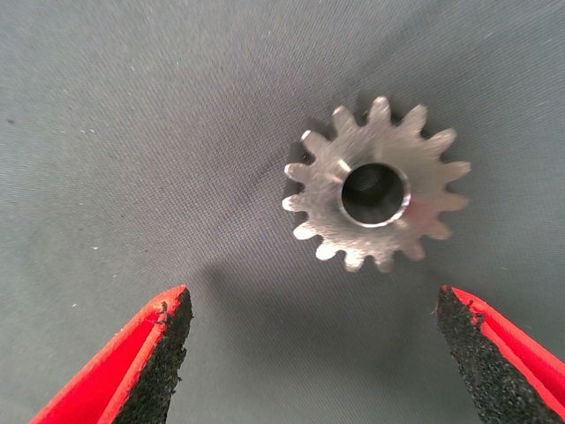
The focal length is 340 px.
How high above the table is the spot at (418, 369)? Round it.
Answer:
0 inches
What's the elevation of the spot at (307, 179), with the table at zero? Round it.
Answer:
1 inch
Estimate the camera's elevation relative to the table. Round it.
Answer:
4 inches
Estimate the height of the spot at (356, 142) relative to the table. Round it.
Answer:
1 inch
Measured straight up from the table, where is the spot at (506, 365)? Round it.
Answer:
2 inches
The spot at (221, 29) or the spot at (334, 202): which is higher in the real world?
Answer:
the spot at (334, 202)
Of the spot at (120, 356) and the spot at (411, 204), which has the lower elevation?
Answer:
the spot at (411, 204)
